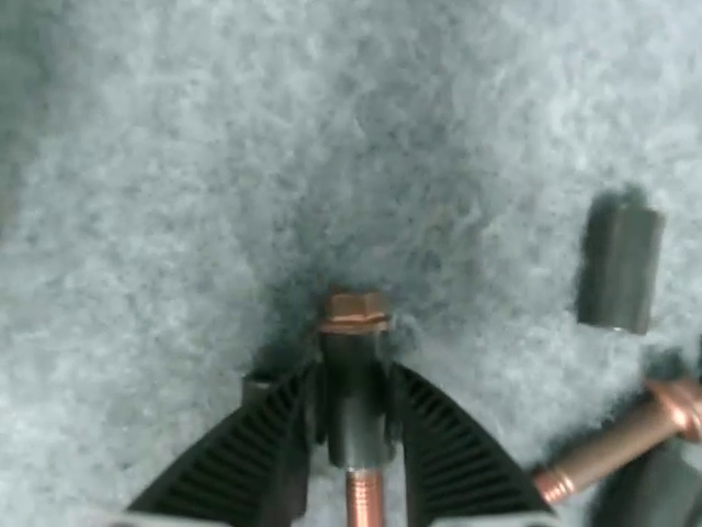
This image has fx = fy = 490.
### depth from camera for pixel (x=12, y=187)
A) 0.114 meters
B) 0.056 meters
A)

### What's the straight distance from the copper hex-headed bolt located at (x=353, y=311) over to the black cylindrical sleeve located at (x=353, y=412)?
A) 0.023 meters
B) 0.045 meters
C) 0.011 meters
A)

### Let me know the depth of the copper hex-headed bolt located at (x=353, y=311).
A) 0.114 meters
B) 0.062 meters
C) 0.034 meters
A)

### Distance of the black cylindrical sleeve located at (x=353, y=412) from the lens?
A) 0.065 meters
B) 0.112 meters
B)

